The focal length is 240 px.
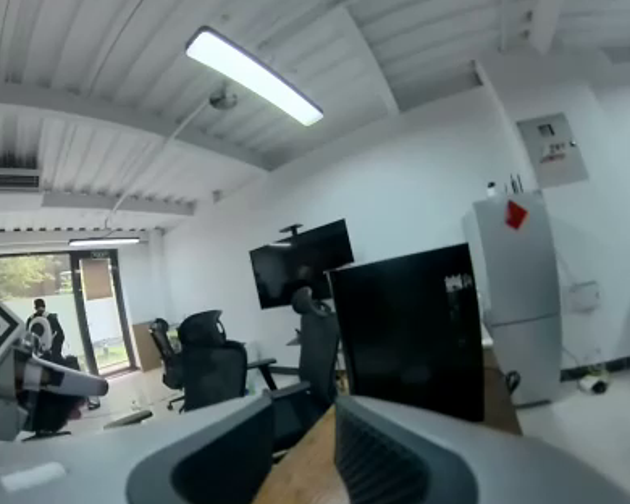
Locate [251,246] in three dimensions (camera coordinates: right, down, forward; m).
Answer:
(-0.862, -0.087, 3.239)

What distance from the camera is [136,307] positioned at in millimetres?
4176

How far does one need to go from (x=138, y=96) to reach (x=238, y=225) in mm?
2079

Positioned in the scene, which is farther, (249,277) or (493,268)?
(249,277)

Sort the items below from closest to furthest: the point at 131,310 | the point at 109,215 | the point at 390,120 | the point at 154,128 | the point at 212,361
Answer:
the point at 212,361 → the point at 154,128 → the point at 390,120 → the point at 109,215 → the point at 131,310

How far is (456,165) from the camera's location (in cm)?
197.0

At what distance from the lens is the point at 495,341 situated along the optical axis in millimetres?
1365

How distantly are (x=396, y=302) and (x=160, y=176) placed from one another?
332.6 centimetres

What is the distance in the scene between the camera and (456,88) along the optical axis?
78.75 inches

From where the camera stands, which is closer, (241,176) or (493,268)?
(493,268)

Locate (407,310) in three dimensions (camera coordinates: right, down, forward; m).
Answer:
(0.231, 0.142, 0.571)

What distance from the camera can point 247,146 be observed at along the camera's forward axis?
272.7 cm

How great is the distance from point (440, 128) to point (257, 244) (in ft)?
8.033

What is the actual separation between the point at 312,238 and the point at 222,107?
131.7 centimetres

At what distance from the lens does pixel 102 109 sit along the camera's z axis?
138.9 centimetres

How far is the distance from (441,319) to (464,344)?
0.275ft

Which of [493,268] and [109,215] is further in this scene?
[109,215]

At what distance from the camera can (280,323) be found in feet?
9.649

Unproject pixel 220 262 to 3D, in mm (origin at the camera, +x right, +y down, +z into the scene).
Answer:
(-1452, 142, 3587)

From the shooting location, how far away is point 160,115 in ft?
5.991

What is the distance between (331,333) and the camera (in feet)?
4.025

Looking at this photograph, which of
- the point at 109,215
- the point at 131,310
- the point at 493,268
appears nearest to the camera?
the point at 493,268

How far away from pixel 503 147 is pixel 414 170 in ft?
2.655
